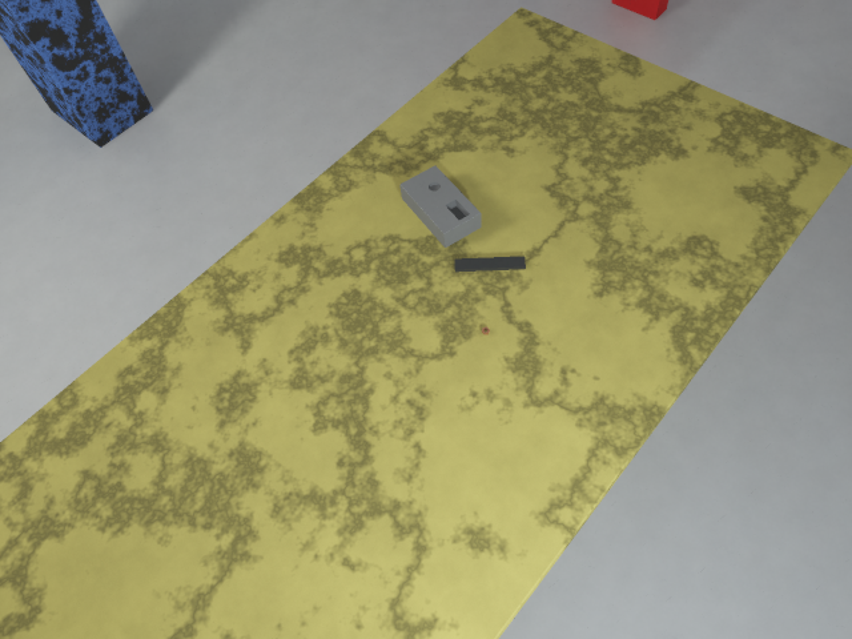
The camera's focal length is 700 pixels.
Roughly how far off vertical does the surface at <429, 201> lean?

~90 deg.

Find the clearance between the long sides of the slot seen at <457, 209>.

~0.020 meters.

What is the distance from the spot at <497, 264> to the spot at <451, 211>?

~0.115 meters.

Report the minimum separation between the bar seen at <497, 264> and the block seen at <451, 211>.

~0.029 meters.

